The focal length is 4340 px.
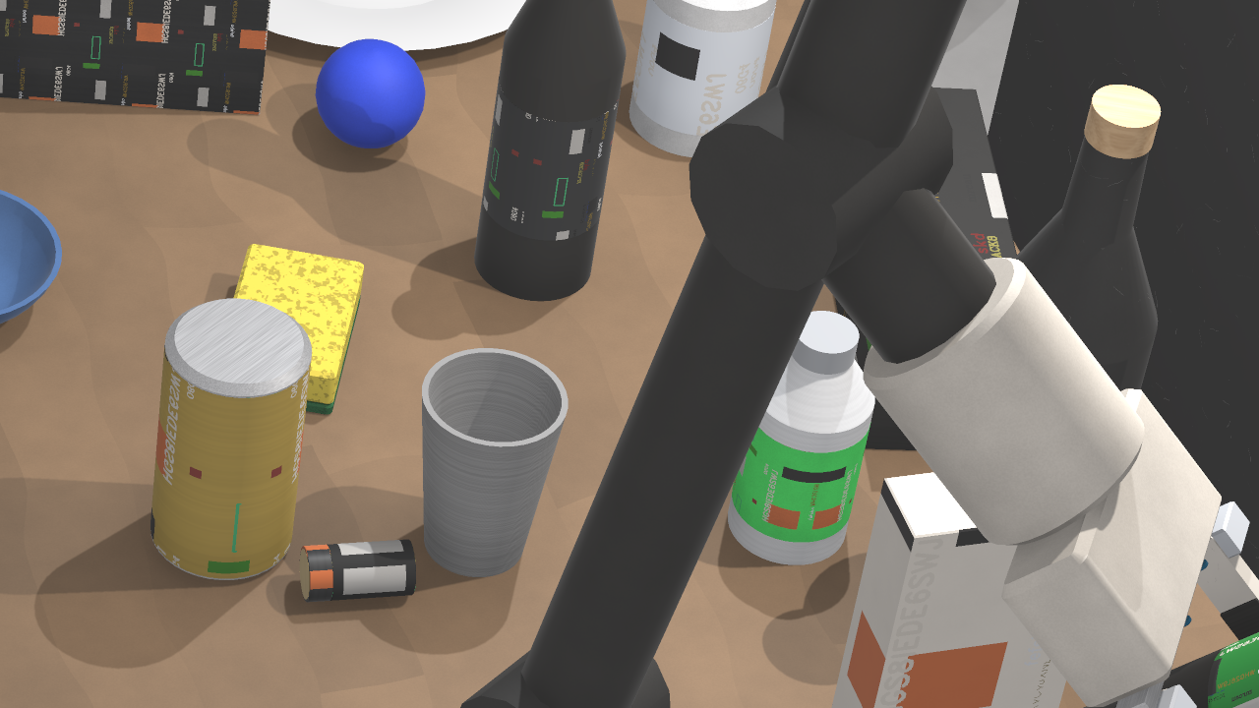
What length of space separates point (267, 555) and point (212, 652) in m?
0.057

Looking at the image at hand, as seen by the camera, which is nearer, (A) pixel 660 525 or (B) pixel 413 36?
(A) pixel 660 525

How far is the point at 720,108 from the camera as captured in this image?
2267 millimetres

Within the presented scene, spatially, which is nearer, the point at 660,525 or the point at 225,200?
the point at 660,525

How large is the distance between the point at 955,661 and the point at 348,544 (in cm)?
29.6

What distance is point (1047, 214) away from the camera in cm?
282.8

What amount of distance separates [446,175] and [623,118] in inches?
4.41

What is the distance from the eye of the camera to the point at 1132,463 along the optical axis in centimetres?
150.7

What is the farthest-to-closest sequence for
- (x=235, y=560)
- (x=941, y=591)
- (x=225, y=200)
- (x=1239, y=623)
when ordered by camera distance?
(x=225, y=200)
(x=235, y=560)
(x=941, y=591)
(x=1239, y=623)

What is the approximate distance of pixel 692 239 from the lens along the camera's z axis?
223.5 centimetres

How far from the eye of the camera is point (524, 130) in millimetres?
2116

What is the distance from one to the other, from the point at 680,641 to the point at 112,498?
0.902 feet

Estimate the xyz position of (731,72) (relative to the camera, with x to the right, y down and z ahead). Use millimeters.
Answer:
(53, -146, 2253)

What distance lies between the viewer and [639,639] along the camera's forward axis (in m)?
1.750

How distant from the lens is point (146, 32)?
222.6cm

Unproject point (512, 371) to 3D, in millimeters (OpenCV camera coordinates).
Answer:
(-54, 8, 2012)

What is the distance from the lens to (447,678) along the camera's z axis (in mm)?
1974
